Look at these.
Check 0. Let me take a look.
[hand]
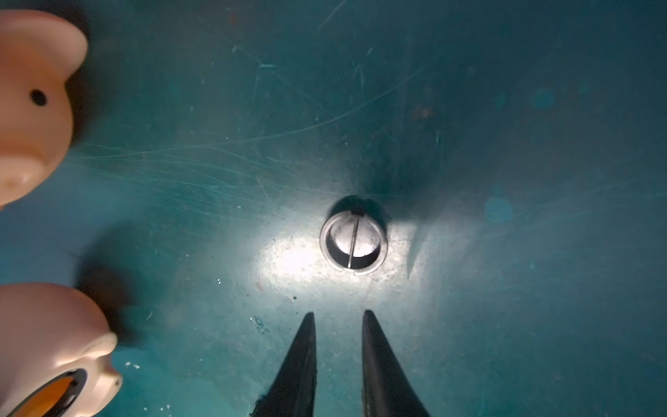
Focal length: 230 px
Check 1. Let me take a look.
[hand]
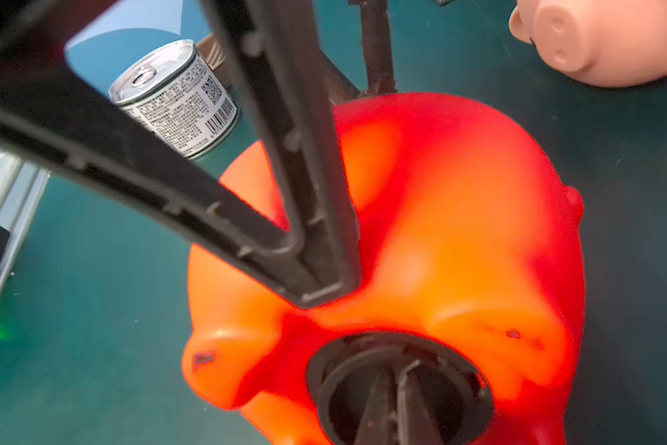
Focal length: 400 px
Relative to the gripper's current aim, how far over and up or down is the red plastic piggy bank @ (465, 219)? right 1.5 cm, up 4.3 cm
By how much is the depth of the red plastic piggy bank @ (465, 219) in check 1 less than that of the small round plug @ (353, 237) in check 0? 4.2 cm
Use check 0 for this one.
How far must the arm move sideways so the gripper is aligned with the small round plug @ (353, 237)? right 1.0 cm
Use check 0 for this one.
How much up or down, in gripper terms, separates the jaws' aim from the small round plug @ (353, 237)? up 1.4 cm
